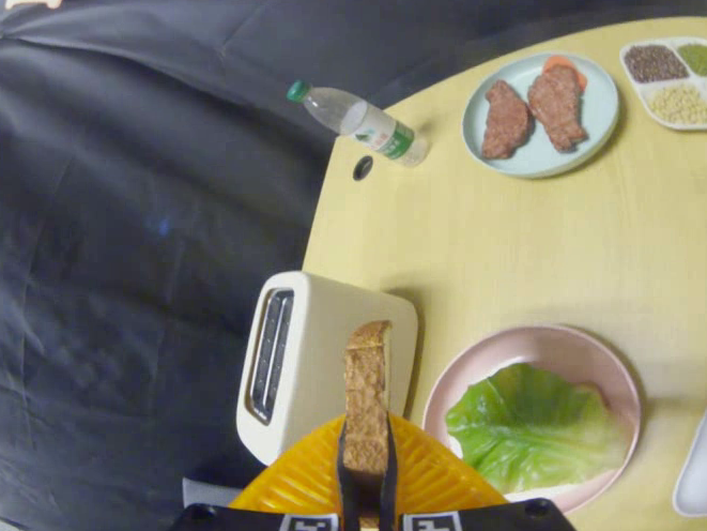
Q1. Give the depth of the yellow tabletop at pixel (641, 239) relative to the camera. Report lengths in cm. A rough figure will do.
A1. 22 cm

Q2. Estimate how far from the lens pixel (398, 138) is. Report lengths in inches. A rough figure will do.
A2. 18 in

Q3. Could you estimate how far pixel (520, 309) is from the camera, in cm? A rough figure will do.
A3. 30 cm

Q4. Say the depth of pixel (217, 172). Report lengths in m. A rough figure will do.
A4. 0.81 m

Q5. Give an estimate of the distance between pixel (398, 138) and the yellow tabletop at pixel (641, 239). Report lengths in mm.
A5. 346 mm

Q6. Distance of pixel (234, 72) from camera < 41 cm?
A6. no

